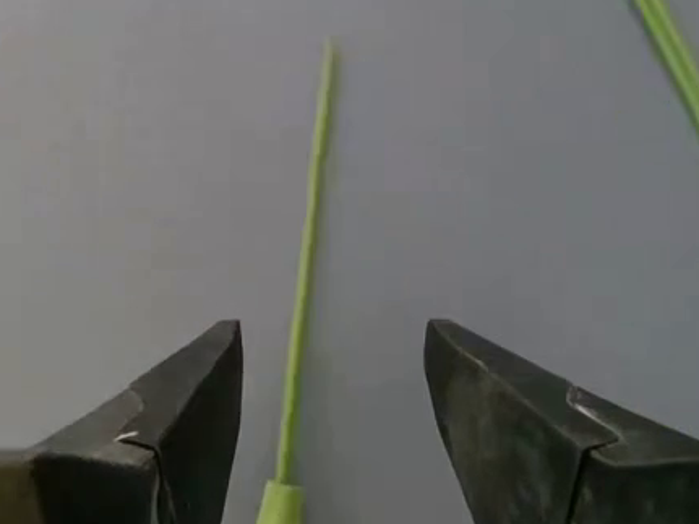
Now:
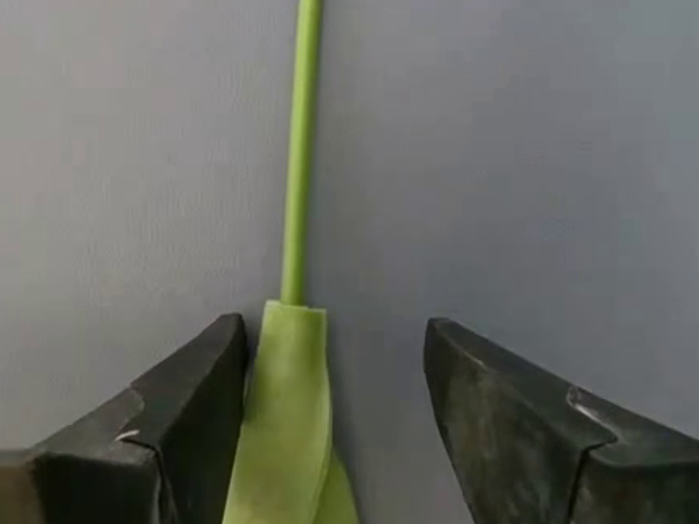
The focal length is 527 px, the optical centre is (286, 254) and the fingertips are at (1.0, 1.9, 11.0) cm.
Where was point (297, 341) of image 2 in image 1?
[281, 518]
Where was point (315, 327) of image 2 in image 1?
[294, 505]
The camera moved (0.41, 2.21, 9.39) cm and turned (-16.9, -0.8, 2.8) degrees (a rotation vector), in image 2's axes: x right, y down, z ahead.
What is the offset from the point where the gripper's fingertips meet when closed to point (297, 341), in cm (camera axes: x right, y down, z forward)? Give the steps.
In image 1: (281, 518)
Lens distortion: too large to triangulate
Depth by eye ≈ 10.2 cm
Right of the camera = (x - centre x) × depth / focal length = (297 - 286) × 10.2 / 527 = 0.2 cm
Down from the camera = (y - centre y) × depth / focal length = (341 - 254) × 10.2 / 527 = 1.7 cm
Offset = (right, down, depth) - fingertips = (0.2, 1.7, 10.2) - (1.0, 1.9, 11.0) = (-0.8, -0.2, -0.8) cm
Between the fingers? yes
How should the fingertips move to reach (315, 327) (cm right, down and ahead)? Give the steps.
In image 1: (294, 505)
Lens distortion: too large to triangulate
Depth by eye ≈ 10.3 cm
Right of the camera = (x - centre x) × depth / focal length = (315 - 286) × 10.3 / 527 = 0.6 cm
Down from the camera = (y - centre y) × depth / focal length = (327 - 254) × 10.3 / 527 = 1.4 cm
Offset = (right, down, depth) - fingertips = (0.6, 1.4, 10.3) - (1.0, 1.9, 11.0) = (-0.4, -0.5, -0.7) cm
Between the fingers? yes
